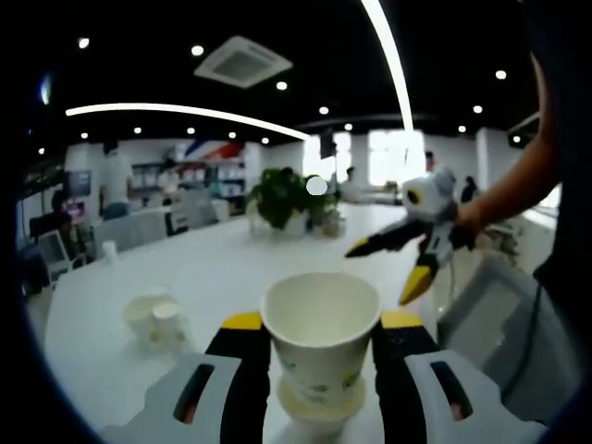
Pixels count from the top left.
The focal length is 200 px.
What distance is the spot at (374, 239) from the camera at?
326 mm
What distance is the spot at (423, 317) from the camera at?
309 mm
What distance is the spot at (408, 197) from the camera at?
273 mm
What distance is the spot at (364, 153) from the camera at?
5134 mm
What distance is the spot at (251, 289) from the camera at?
440 mm
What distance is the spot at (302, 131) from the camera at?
5494 mm
